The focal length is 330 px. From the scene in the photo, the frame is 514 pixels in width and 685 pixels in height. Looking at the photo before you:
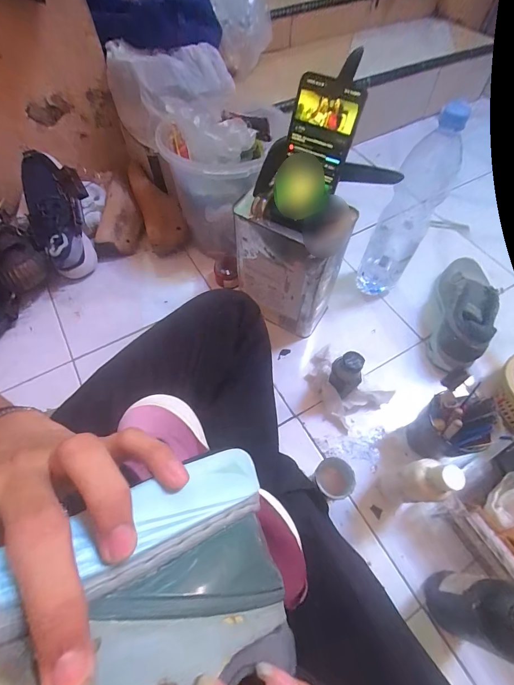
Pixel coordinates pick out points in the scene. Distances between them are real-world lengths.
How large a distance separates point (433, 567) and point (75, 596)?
0.521 meters

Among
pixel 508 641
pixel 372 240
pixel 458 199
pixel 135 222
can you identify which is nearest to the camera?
pixel 508 641

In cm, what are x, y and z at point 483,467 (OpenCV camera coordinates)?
(31.6, 17.4, 45.6)

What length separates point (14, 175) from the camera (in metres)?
0.724

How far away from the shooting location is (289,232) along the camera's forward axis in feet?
1.489

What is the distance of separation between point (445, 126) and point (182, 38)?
2.053 ft

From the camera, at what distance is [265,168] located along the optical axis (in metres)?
0.460

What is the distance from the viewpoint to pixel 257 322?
434 mm

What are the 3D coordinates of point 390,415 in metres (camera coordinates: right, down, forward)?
(0.233, 0.128, 0.573)

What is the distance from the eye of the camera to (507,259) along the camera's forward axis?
781 mm

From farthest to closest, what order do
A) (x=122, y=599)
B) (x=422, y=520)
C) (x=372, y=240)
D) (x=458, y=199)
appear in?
(x=458, y=199) → (x=372, y=240) → (x=422, y=520) → (x=122, y=599)

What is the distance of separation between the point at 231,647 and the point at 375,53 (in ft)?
3.864

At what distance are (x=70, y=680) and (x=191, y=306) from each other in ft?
1.229

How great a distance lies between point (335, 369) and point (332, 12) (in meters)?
1.225

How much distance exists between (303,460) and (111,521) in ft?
1.442

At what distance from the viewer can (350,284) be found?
69.8 centimetres

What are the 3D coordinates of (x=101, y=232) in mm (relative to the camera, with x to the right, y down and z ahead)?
(-340, -241, 712)

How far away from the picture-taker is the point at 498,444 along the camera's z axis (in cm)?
45.0

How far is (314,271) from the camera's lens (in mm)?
478

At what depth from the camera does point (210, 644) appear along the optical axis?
0.129 meters

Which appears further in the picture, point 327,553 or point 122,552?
point 327,553

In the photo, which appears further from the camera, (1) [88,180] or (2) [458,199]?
(2) [458,199]

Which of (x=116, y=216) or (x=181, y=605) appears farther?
(x=116, y=216)
